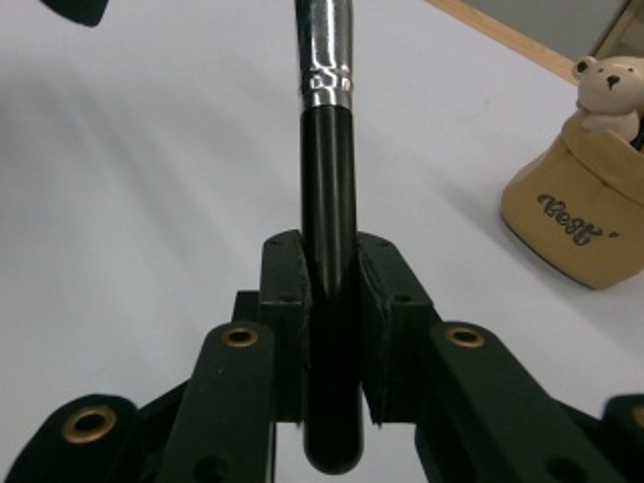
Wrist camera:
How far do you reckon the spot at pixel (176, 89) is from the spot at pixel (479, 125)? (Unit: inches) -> It comes to 8.9 inches.
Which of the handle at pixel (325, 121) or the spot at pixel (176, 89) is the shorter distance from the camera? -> I'd say the handle at pixel (325, 121).
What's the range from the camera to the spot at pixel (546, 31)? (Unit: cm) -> Around 136.0 centimetres.
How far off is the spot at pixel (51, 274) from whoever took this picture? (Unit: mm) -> Approximately 198 millimetres.
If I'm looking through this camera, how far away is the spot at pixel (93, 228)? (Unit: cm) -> Maybe 21.9 centimetres.
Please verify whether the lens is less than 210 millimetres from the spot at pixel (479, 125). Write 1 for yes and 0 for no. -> 0
